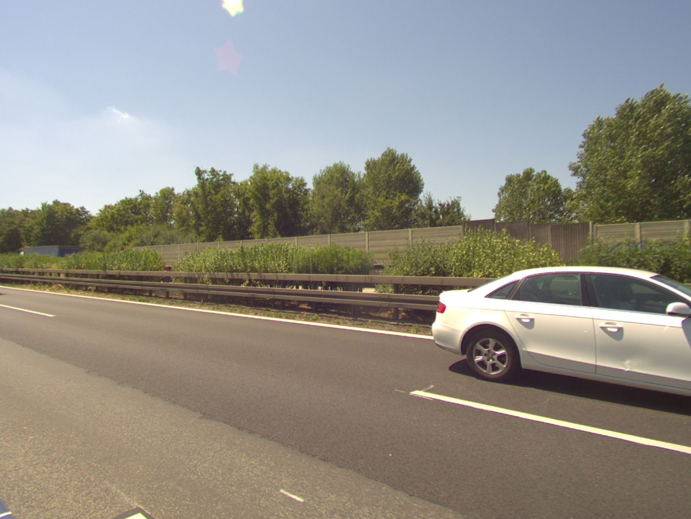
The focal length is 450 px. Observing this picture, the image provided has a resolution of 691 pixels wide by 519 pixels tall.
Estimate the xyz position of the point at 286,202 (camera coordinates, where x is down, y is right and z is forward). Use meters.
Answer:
(-6.20, -6.60, 49.15)

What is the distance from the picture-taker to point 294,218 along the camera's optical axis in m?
48.5

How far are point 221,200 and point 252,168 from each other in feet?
29.0

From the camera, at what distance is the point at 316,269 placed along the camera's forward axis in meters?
12.8

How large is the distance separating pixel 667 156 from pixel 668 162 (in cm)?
71

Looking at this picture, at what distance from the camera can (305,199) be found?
5100cm

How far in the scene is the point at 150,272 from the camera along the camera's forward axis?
17831mm

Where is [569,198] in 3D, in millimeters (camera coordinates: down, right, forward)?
(-5494, 20585, 42385)

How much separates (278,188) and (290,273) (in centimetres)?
3692

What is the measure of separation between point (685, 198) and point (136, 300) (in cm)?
3248

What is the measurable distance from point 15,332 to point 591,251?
40.7 feet

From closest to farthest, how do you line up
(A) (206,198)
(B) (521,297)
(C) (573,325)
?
(C) (573,325) → (B) (521,297) → (A) (206,198)

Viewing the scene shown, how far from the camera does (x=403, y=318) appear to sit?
253 inches

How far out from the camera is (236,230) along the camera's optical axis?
59208 millimetres

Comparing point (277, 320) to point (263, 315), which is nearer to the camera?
point (277, 320)

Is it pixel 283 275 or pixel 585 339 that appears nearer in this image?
pixel 585 339

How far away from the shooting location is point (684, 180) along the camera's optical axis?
29.2 meters

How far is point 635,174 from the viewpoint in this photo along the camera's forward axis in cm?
2982

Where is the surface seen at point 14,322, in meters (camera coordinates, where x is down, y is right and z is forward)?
(1.62, -8.78, 11.31)

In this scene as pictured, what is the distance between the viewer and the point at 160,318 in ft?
39.2

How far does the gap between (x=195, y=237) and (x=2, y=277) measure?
1392 inches

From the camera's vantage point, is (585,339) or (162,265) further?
(162,265)

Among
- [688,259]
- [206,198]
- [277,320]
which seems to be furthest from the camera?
[206,198]
